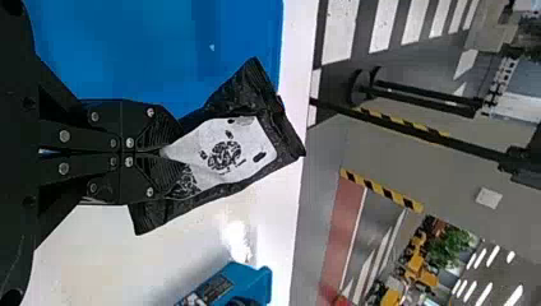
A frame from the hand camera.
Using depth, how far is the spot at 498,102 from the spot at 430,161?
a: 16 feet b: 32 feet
b
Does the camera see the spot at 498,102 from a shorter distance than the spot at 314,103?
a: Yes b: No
b
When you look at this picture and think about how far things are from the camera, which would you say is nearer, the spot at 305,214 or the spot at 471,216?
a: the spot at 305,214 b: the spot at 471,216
b
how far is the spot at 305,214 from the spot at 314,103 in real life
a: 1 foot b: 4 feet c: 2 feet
b
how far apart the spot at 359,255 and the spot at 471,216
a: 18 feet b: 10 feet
b
